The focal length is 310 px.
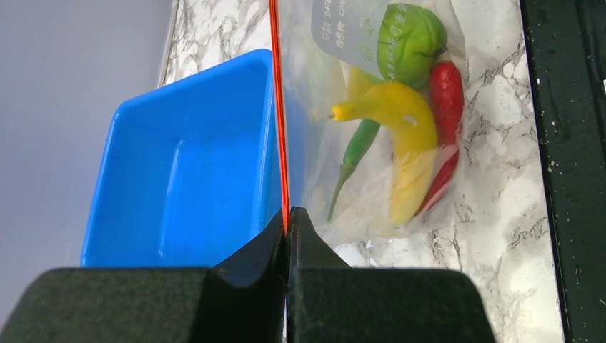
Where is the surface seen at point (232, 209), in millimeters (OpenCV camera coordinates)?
(-120, 56, 510)

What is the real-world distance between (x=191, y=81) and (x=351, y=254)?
0.325 metres

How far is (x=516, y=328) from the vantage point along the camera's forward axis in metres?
0.277

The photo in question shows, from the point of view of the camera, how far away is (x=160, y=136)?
0.610 m

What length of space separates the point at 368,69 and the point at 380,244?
0.224m

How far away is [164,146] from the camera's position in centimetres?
61.8

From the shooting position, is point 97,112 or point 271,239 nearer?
point 271,239

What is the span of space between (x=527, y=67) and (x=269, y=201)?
303mm

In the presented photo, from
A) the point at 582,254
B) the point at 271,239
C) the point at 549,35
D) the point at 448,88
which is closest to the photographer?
the point at 271,239

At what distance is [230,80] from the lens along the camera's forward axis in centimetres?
41.7

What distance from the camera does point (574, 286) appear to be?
0.860ft

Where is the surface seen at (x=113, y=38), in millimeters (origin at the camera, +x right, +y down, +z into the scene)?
(-435, -309, 693)

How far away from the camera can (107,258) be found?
0.521 metres

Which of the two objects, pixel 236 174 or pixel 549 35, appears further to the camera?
pixel 236 174

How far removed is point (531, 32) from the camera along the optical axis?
32.5 centimetres

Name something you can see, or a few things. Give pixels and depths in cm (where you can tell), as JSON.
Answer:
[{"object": "green stalk", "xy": [357, 146]}, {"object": "yellow banana", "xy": [404, 118], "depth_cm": 21.9}, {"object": "red chili", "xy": [446, 100], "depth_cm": 23.8}]

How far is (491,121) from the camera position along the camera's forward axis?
1.073 ft

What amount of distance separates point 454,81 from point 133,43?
30.04 inches
